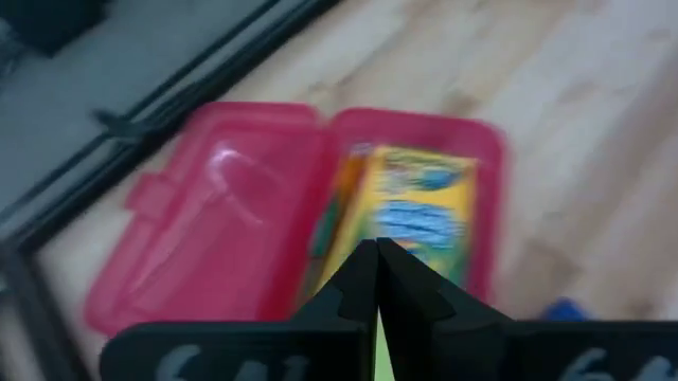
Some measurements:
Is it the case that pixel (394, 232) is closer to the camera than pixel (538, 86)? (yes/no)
Yes

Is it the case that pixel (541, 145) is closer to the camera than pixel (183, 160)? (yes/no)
Yes

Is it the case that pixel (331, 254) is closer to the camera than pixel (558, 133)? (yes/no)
Yes

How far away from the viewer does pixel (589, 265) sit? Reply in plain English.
Pixel (589, 265) lies at roughly 23.0 centimetres from the camera.

